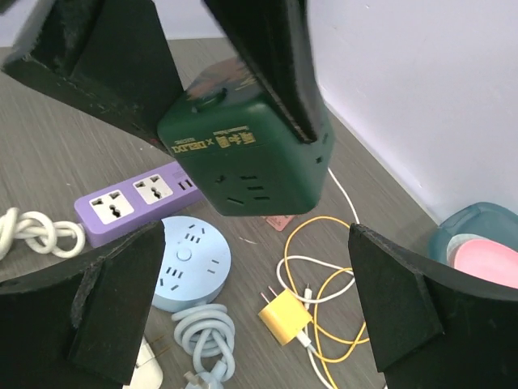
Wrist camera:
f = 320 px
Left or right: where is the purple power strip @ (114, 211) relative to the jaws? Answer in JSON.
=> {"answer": "left"}
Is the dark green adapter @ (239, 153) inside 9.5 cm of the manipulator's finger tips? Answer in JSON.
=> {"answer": true}
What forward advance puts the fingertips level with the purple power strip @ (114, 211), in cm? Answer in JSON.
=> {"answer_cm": 11.6}
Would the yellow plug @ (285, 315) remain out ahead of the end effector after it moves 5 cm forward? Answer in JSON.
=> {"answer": false}
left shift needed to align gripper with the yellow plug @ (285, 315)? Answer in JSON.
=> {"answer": false}
